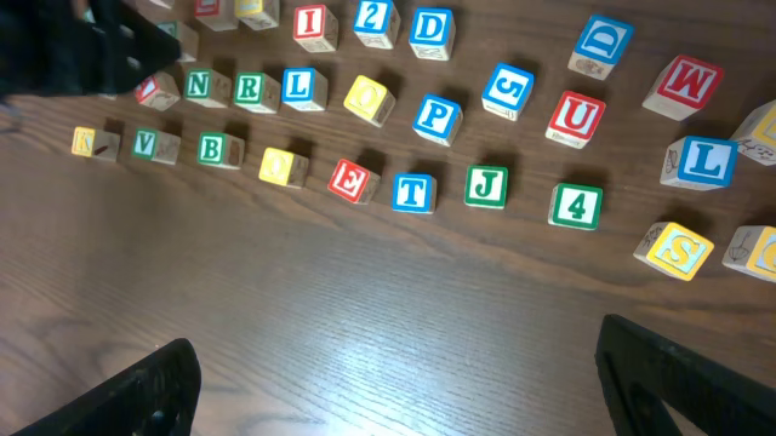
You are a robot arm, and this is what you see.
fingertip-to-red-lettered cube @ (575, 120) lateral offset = Right 13.6 cm
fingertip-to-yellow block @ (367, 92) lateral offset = Left 1.5 cm
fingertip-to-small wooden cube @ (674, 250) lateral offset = Right 19.4 cm
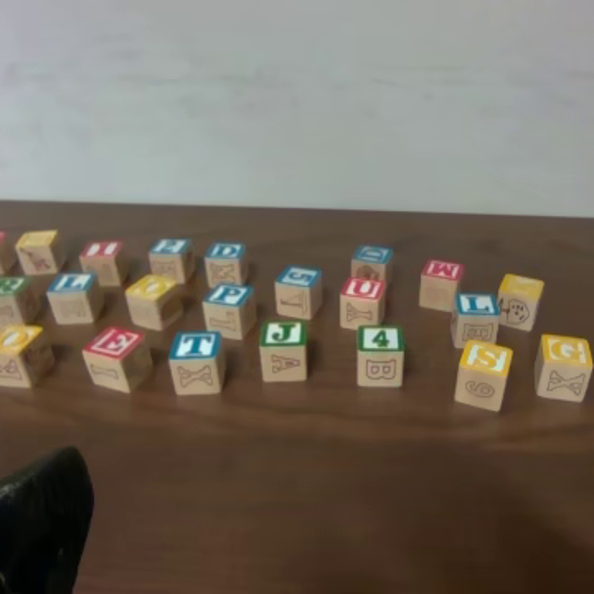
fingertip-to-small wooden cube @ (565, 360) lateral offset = Right 13.5 cm
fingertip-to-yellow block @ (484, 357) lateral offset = Right 8.4 cm
